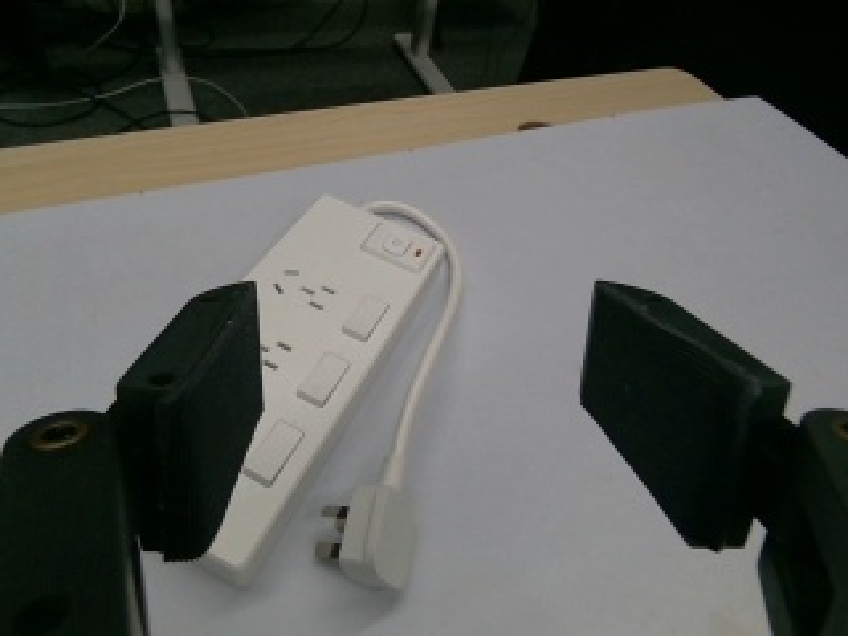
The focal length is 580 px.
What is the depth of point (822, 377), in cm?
35.1
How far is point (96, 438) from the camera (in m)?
0.069
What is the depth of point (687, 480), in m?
0.083
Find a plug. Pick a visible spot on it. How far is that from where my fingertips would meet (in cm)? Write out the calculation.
Where the fingertips would meet: at (438, 328), depth ≈ 11.2 cm
Plug: at (372, 552), depth ≈ 22.0 cm
Ahead = object depth - fingertip depth = 22.0 - 11.2 = 10.8 cm
Right of the fingertips ≈ -1.6 cm
Down from the fingertips ≈ 8.8 cm
Total distance = √(ahead² + right² + down²) = √(10.8² + (-1.6)² + 8.8²) = 14.0 cm
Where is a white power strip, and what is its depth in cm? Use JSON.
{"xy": [343, 276], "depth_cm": 32.1}
